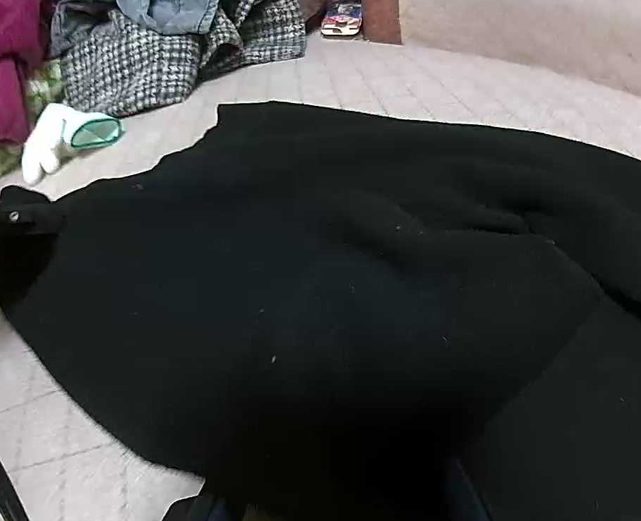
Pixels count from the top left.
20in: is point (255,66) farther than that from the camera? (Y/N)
Y.
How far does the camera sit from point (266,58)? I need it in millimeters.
582mm.
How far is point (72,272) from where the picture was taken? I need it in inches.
7.5in.
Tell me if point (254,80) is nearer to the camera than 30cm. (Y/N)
N.
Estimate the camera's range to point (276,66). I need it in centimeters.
58.7cm.
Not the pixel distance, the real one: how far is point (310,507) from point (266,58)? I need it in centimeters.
60.1cm.
